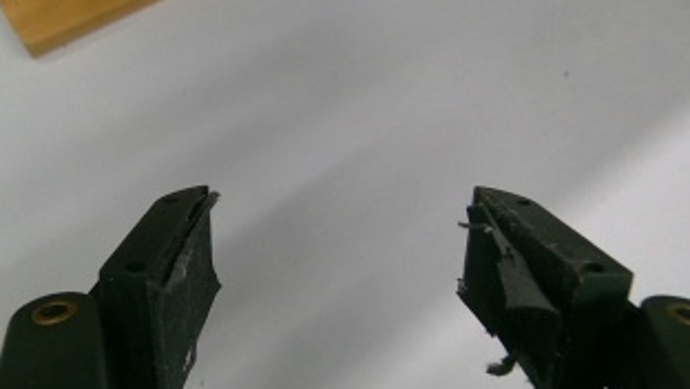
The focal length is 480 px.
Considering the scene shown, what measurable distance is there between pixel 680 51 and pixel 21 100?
32.3 centimetres

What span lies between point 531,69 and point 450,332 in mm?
135

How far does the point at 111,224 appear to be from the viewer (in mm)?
179

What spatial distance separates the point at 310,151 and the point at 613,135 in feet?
0.50

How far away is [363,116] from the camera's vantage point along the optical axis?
0.22 m

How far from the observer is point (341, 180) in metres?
0.21

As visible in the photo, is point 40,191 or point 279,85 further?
point 279,85

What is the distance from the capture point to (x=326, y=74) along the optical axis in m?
0.22

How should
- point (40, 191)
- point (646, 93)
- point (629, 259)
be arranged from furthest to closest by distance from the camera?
point (646, 93) > point (629, 259) > point (40, 191)

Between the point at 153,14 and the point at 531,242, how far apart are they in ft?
0.62

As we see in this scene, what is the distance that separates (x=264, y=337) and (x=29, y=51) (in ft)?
0.48

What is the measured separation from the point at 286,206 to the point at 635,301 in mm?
161

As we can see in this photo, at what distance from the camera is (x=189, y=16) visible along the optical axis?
0.21 meters

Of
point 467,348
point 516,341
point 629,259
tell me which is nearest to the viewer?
point 516,341

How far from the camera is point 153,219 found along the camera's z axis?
0.268ft

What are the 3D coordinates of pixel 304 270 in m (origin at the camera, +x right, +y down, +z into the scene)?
(-0.017, 0.031, 0.193)

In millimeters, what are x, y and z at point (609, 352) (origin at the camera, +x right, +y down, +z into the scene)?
(39, 24, 75)

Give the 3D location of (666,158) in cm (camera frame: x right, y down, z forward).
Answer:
(15.8, -1.8, 25.1)

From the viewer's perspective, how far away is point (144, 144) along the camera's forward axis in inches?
7.48

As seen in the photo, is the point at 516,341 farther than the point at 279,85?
No

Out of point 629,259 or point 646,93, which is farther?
point 646,93

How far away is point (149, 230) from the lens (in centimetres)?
7.9

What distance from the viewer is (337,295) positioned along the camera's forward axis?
194 millimetres
